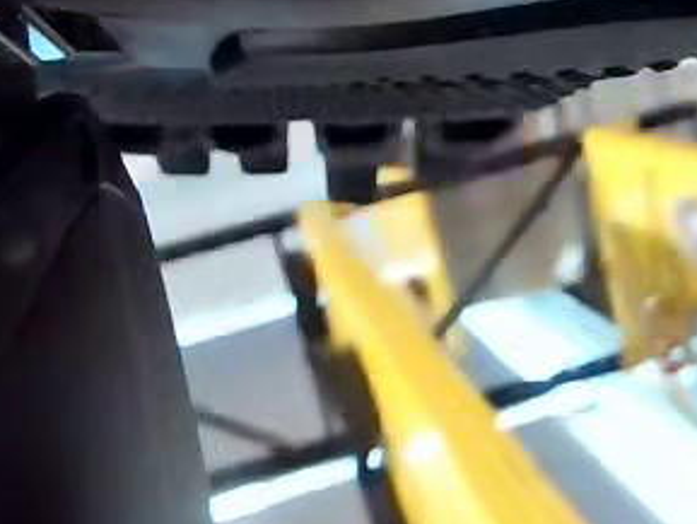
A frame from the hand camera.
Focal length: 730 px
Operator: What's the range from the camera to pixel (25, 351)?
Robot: 5.9 centimetres
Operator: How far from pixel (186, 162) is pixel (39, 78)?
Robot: 6.8 centimetres
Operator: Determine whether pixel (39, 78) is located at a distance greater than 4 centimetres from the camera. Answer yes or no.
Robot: Yes
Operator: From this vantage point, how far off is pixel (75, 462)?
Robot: 6.5 centimetres
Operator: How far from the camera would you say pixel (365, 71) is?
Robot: 9.2 centimetres
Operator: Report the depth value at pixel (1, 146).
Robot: 6.4 centimetres
